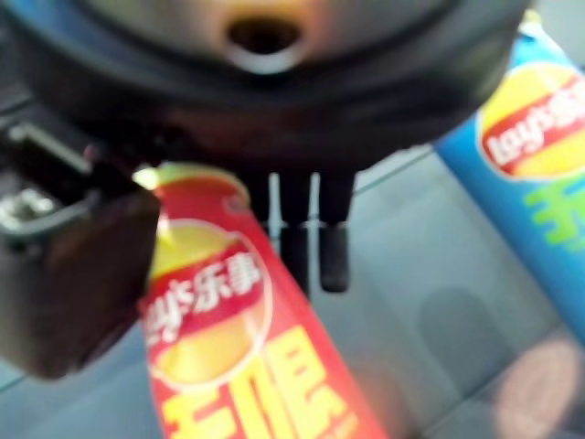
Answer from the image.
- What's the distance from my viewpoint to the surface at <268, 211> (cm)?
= 13.2
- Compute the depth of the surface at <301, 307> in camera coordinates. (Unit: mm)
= 87
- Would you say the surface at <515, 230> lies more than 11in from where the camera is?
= no
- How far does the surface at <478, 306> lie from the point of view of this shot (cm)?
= 26.2
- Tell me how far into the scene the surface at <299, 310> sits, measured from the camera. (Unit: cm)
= 8.6
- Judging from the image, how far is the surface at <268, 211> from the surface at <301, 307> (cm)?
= 5.8
